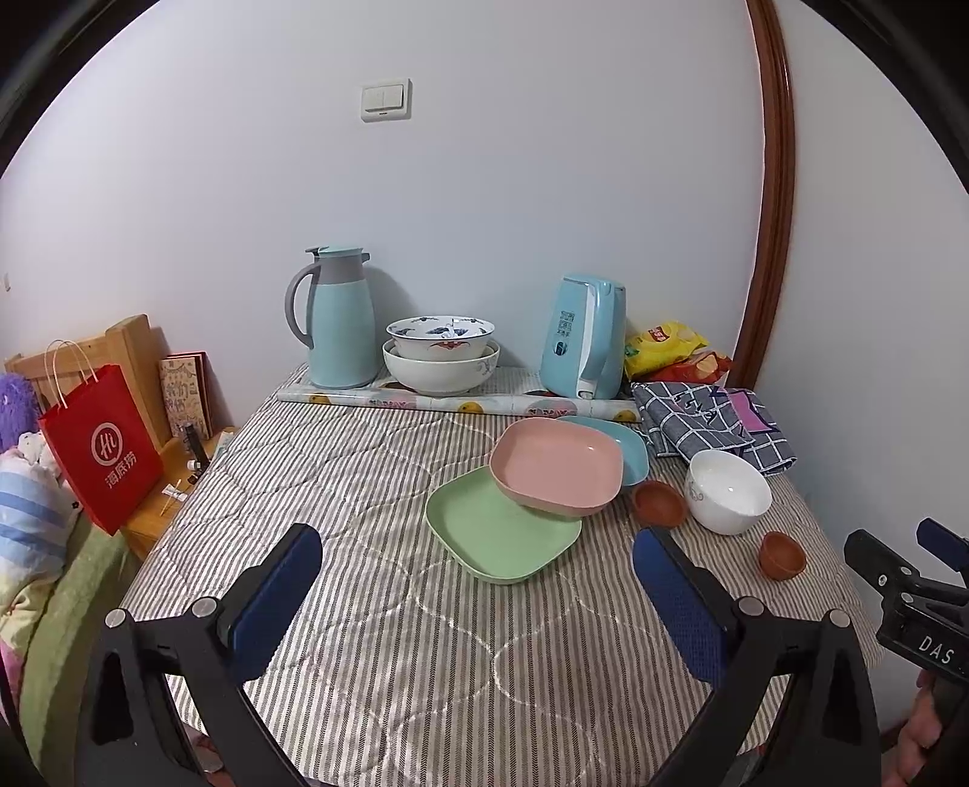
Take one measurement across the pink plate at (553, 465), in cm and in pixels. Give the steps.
True size ≈ 14.6 cm
Opposite edges: (493, 450), (621, 482)
Size in pixels = sqrt((621 - 493)^2 + (482 - 450)^2) = 132 px
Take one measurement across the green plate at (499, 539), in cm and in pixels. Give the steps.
True size ≈ 14.3 cm
Opposite edges: (432, 493), (552, 561)
Size in pixels = sqrt((552 - 432)^2 + (561 - 493)^2) = 138 px
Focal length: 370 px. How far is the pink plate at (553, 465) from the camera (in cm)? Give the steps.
Distance from the camera = focal length * true size / size in pixels = 370 * 14.6 / 132 = 40.9 cm
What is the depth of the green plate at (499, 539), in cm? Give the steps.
Distance from the camera = focal length * true size / size in pixels = 370 * 14.3 / 138 = 38.3 cm
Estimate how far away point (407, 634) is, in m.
0.275
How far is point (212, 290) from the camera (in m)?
0.629
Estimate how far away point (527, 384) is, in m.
0.675
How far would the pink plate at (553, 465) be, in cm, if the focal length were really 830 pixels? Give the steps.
Distance from the camera = focal length * true size / size in pixels = 830 * 14.6 / 132 = 91.8 cm
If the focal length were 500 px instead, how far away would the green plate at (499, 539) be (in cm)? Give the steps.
Distance from the camera = focal length * true size / size in pixels = 500 * 14.3 / 138 = 51.8 cm
